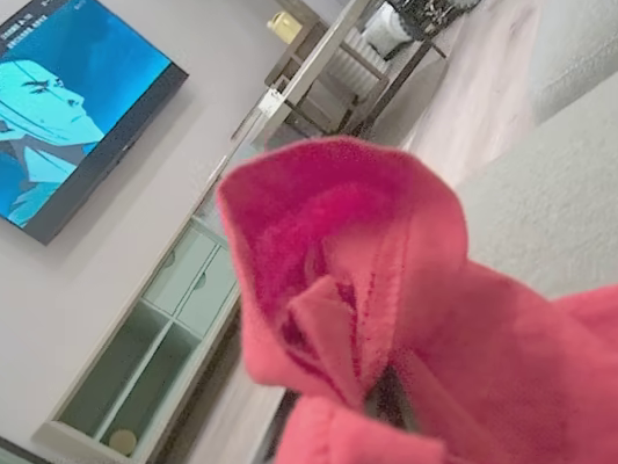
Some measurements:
> Is it the case that the spot at (1,444) is closer to the camera than the spot at (391,38)? Write 1 for yes and 0 for no.
1
> the spot at (161,49) further than 2 m from cam
Write 1 for yes and 0 for no.
1
> How far off is the spot at (164,413) from whoever took this picture, in metres?
2.16
> Camera-wise, the spot at (159,122) or the spot at (73,449), which is closer?
spot at (73,449)
> What depth does the camera see the spot at (132,353) at, in metres?
2.23
> Length of the straight line joining the spot at (73,449) and the spot at (164,413), in metres?
0.34
> What's the length of the vector from the spot at (161,49) to the spot at (1,444), in metres?
1.95
